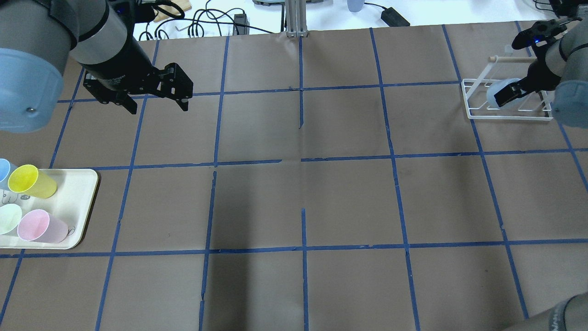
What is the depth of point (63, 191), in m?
0.88
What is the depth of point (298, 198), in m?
0.84
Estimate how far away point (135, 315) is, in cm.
74.4
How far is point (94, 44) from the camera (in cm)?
36.5
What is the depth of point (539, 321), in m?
0.33
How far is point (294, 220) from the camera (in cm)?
81.7
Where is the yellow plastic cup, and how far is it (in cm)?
(27, 179), 85.8 cm
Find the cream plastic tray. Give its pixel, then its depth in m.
(72, 199), 0.869 m
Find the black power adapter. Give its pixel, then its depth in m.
(390, 16), 1.166 m
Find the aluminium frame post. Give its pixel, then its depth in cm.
(296, 12), 97.6 cm
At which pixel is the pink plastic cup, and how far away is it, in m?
(38, 225), 0.800 m
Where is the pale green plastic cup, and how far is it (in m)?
(11, 215), 0.809 m
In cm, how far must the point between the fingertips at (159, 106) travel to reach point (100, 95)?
9.1
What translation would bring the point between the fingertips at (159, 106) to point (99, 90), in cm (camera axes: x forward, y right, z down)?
-7.1, -6.1, -1.2
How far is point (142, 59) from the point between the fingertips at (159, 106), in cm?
13.8
